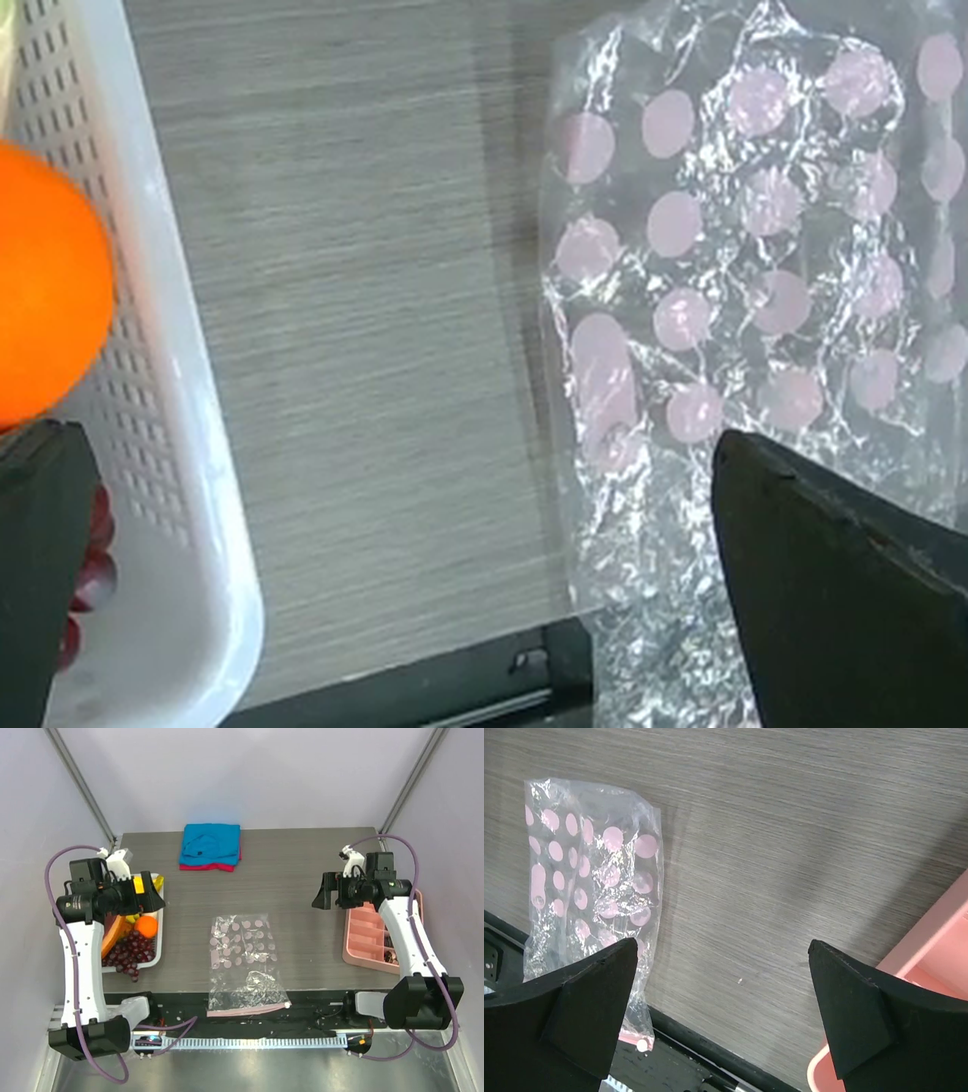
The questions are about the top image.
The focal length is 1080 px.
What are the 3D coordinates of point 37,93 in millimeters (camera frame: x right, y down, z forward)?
(-131, -79, 302)

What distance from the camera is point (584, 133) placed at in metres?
0.417

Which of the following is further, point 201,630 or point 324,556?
point 324,556

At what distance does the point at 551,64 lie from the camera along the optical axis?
42.3 centimetres

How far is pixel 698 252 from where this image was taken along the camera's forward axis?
446 mm

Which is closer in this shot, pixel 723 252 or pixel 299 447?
pixel 299 447

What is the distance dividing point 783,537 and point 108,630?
0.251 meters

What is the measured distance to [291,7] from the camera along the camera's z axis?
382 mm

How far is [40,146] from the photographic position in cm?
31.3

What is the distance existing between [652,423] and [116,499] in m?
0.227

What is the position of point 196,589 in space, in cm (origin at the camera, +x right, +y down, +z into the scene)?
(-8.2, 6.4, 30.4)

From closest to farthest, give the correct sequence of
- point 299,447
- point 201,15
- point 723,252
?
point 201,15 → point 299,447 → point 723,252

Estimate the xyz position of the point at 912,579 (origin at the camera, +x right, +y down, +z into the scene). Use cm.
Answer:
(3.6, 1.8, 9.4)

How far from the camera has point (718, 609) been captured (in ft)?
1.554

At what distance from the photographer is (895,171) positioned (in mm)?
478

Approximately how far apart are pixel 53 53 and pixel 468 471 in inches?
9.05

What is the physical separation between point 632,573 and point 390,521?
112mm

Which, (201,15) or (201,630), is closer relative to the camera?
(201,630)

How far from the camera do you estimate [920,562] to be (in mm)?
96

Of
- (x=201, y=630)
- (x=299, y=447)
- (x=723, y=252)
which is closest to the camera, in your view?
(x=201, y=630)

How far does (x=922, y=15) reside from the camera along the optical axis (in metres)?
0.465

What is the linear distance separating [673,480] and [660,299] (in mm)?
80

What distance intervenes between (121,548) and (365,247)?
14.4cm
